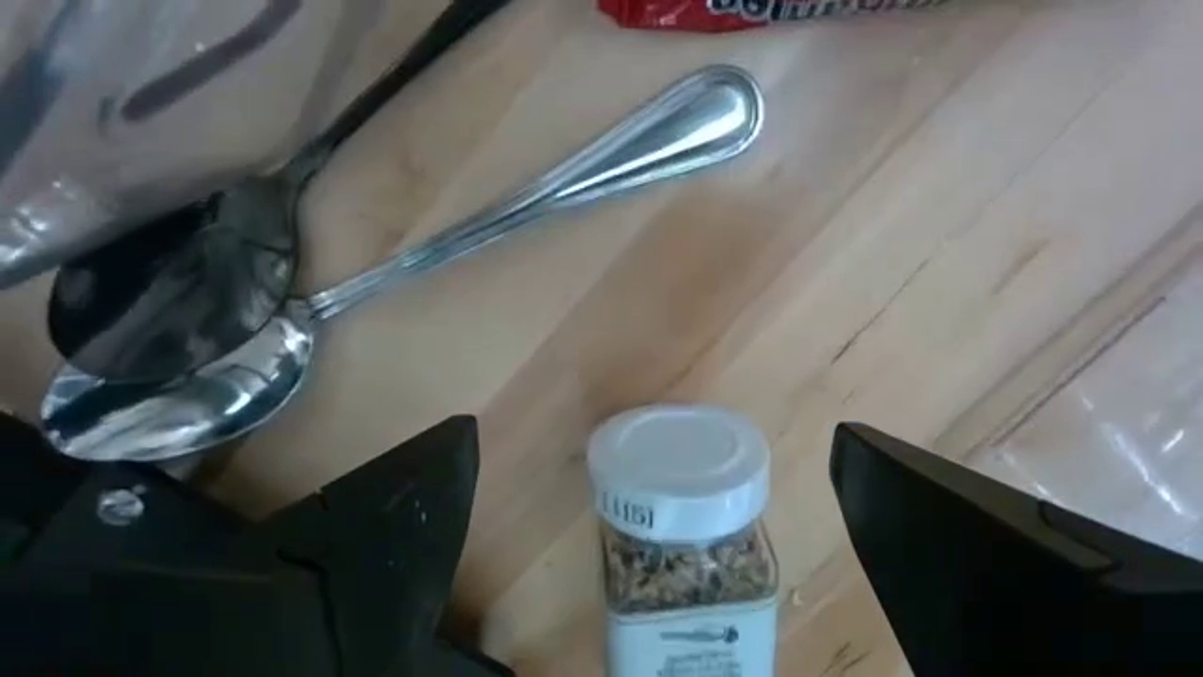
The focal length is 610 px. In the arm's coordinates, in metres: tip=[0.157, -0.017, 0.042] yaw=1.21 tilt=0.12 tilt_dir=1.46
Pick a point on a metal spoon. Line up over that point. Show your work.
Metal spoon: at (452, 237)
Spot straight below the gripper: (617, 340)
Offset right in the picture ≈ -0.042 m
Offset up in the picture ≈ 0.028 m
Picture right, in the arm's axes = (cos(yaw), sin(yaw)) = (cos(1.21), sin(1.21)) = (0.353, 0.936)
Picture up, in the arm's axes = (-sin(yaw), cos(yaw)) = (-0.936, 0.353)
Move = offset right * picture right + offset up * picture up = -0.042 * (0.353, 0.936) + 0.028 * (-0.936, 0.353) = (-0.041, -0.029) m
Goal = tip + move = (0.157, -0.017) + (-0.041, -0.029) = (0.116, -0.046) m
Length of the move = sqrt((-0.041)^2 + (-0.029)^2) = 0.050 m
Lined up to begin with (within 0.02 m)? 0.050 >= 0.02, so no
